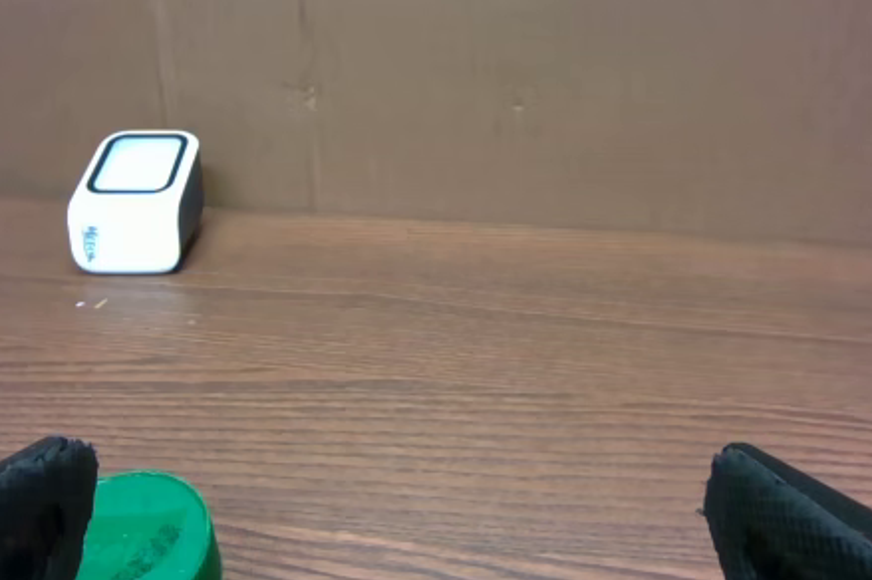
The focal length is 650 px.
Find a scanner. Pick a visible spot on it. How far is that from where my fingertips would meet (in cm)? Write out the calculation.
Where the fingertips would meet: at (402, 480), depth ≈ 9.5 cm
Scanner: at (136, 203), depth ≈ 51.5 cm
Ahead = object depth − fingertip depth = 51.5 − 9.5 = 42.0 cm
Right of the fingertips ≈ -21.4 cm
Down from the fingertips ≈ -6.7 cm
Distance = √(ahead² + right² + down²) = √(42.0² + (-21.4)² + (-6.7)²) = 47.6 cm
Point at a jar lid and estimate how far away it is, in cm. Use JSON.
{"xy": [142, 535], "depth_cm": 20.7}
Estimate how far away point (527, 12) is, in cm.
54.4
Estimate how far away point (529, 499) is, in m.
0.325
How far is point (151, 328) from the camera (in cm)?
46.4
